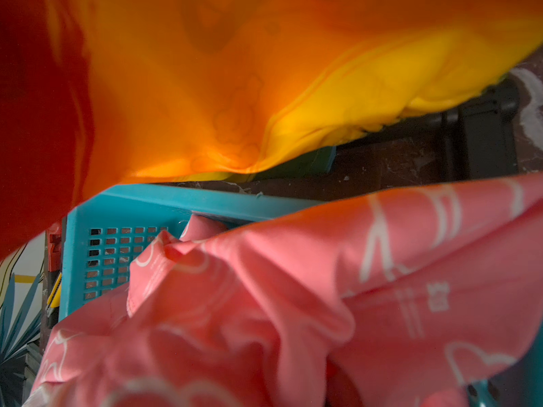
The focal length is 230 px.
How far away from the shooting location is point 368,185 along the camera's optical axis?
7.62 inches

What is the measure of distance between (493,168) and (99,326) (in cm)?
28.9

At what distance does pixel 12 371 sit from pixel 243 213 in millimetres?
823

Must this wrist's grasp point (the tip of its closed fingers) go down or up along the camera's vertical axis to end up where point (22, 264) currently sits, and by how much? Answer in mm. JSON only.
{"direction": "down", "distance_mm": 86}

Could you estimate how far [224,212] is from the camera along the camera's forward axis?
0.133 m

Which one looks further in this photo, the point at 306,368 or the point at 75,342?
the point at 75,342

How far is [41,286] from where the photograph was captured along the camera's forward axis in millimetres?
604

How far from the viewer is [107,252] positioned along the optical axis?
266mm

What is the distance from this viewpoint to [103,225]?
26.1 cm

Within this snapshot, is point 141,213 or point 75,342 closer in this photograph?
point 75,342

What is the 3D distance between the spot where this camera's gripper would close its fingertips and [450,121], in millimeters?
148

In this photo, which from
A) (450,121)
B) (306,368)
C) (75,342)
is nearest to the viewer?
(306,368)

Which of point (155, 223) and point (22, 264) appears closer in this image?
point (155, 223)

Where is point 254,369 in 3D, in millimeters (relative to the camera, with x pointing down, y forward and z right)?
(49, 73, -5)

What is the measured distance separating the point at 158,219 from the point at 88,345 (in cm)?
14.5

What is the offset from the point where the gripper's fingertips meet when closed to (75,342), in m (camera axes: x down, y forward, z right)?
(0.043, 0.075, -0.144)

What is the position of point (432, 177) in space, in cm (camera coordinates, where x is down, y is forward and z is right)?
(-1.8, 17.0, 12.5)

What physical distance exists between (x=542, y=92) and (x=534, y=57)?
0.023 meters

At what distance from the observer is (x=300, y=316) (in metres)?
0.072

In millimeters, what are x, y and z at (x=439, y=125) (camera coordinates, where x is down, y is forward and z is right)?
(-47, 142, 109)

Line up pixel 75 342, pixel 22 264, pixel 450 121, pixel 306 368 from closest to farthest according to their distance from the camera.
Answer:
pixel 306 368 → pixel 450 121 → pixel 75 342 → pixel 22 264

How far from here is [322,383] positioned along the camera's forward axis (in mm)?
63

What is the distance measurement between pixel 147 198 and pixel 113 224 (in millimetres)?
126

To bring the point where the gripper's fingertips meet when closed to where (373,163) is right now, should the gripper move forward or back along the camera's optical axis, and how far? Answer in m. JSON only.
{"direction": "forward", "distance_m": 0.097}

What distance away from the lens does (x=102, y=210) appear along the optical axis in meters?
0.257

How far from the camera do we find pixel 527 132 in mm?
143
